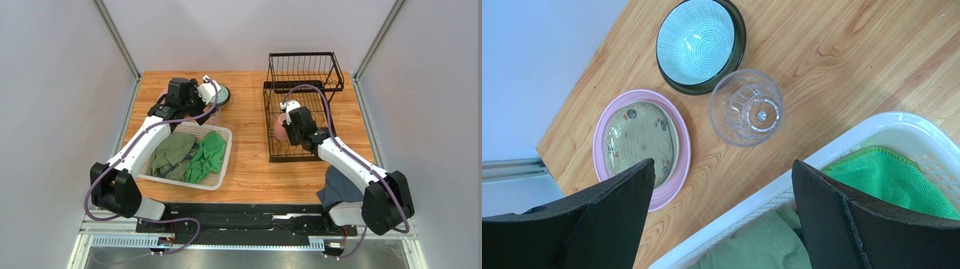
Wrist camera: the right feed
<question>teleop check: sideways distance from claw to the smaller cream patterned plate at pixel (638, 142)?</question>
<answer>left by 5.7 inches</answer>
<question>how far is the round teal bowl at pixel (695, 42) off the gripper centerline, left or right?</question>
<answer>left by 1.7 inches</answer>
<question>How far does the large pink plate at pixel (633, 96) sit from the gripper fingertips?</question>
<answer>12.1 inches</answer>
<question>Distance from the end of the fingers to the green cloths at pixel (897, 179), please.</question>
<answer>7.5 inches</answer>
<question>At what distance from the camera does the smaller cream patterned plate at pixel (638, 142) appear?</question>
<answer>16.2 inches</answer>
